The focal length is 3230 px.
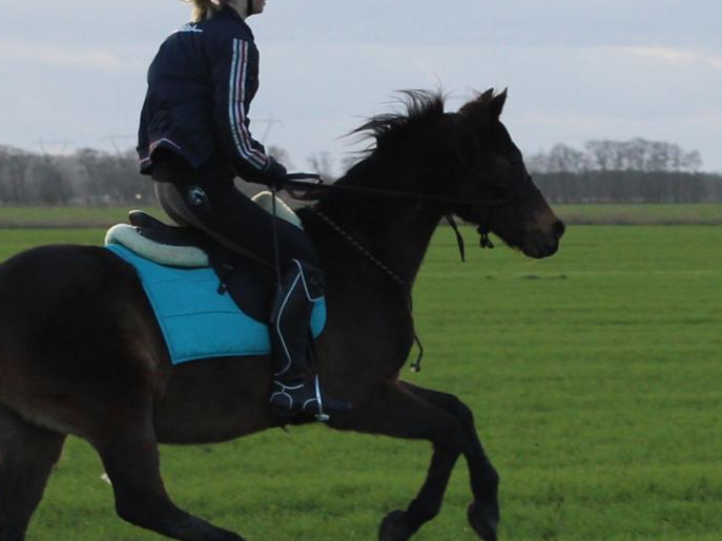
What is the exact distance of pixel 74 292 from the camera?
1391cm

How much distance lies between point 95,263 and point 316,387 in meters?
1.19

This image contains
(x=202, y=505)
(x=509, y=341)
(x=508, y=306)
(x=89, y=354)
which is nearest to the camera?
(x=89, y=354)

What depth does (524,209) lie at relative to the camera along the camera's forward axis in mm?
16003

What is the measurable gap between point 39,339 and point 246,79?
1568 millimetres

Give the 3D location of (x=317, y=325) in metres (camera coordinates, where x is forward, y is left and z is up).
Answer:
(14.94, 0.20, -0.25)

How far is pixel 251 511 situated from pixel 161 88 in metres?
6.15

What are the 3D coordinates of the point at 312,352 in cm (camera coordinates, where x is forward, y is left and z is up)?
(1476, 22, -37)

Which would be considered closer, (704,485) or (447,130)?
(447,130)

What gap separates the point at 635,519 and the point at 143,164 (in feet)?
18.6

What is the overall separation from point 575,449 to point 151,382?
11685mm

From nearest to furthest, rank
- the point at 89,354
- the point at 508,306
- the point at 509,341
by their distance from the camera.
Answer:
the point at 89,354 < the point at 509,341 < the point at 508,306

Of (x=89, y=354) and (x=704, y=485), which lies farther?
(x=704, y=485)

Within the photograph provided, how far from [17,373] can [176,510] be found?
0.93 meters

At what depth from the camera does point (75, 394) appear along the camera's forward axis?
45.3ft

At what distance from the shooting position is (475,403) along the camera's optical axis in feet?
102

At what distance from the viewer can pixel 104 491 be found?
21.8 metres

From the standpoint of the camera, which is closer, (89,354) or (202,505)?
(89,354)

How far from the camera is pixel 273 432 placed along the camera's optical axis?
28088mm

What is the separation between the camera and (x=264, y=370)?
577 inches

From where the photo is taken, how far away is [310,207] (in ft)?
52.3

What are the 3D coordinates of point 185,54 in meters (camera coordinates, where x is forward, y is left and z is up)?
(14.47, 0.79, 0.97)

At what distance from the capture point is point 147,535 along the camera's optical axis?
61.6 ft
